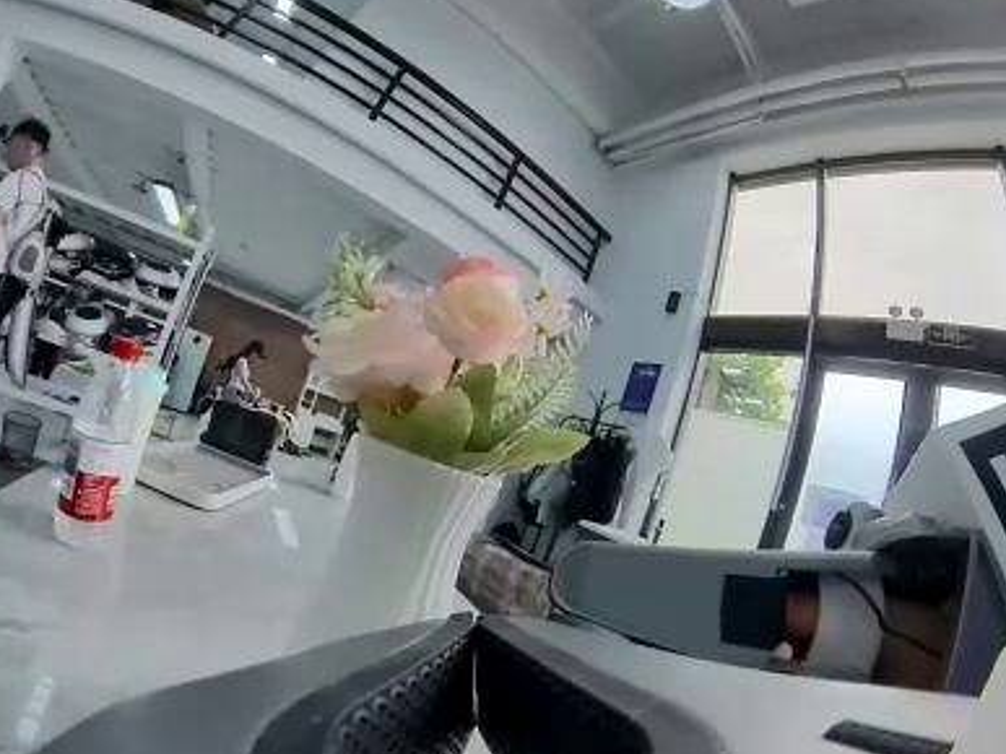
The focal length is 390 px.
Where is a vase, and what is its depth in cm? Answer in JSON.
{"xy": [412, 510], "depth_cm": 17.7}
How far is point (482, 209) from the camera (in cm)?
295.1
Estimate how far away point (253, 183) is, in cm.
297.4
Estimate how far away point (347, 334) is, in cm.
16.1
